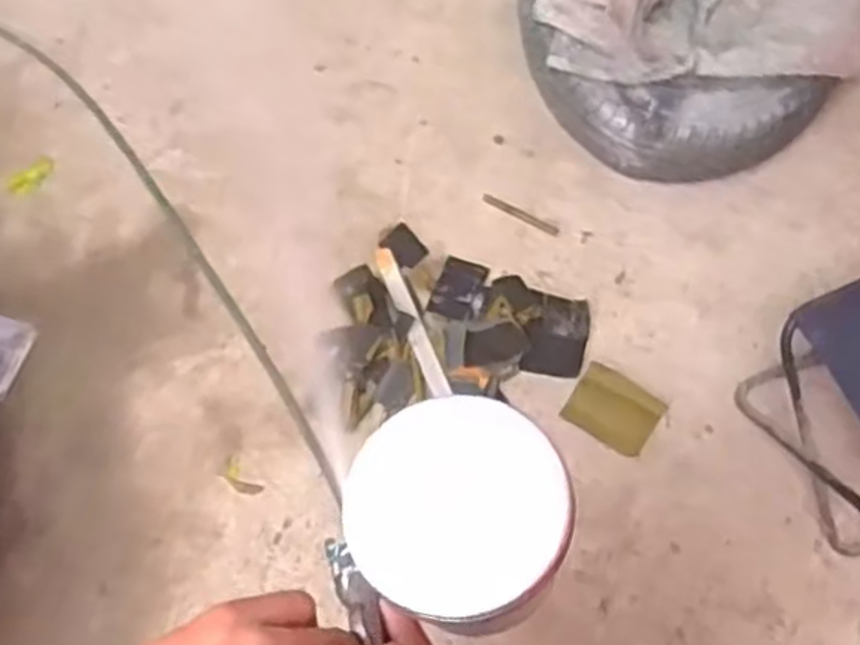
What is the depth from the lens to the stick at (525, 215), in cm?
153.5
